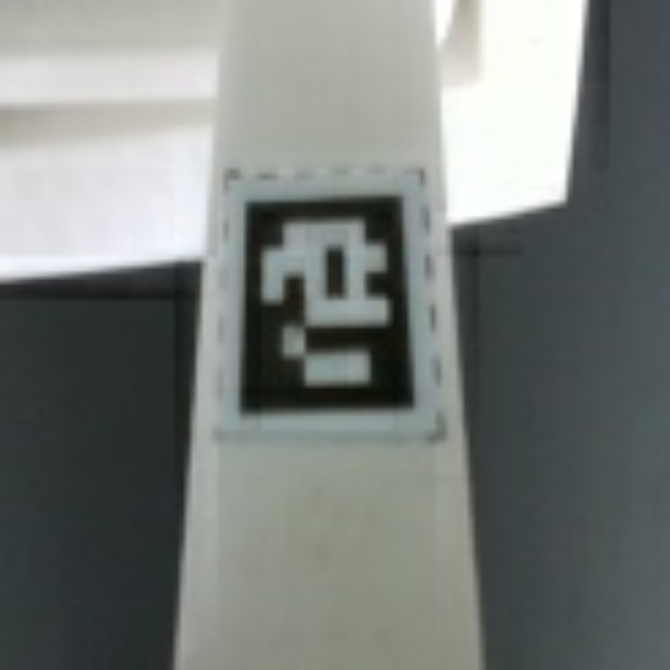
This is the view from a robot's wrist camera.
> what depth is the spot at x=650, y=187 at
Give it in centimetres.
Approximately 23.8 centimetres
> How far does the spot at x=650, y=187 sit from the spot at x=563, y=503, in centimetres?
Approximately 6.7 centimetres
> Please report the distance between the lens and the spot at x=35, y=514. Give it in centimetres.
Approximately 27.2 centimetres
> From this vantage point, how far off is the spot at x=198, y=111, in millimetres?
Approximately 192 millimetres
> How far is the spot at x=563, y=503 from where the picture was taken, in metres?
Approximately 0.279 metres
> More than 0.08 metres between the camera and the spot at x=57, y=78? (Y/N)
Y
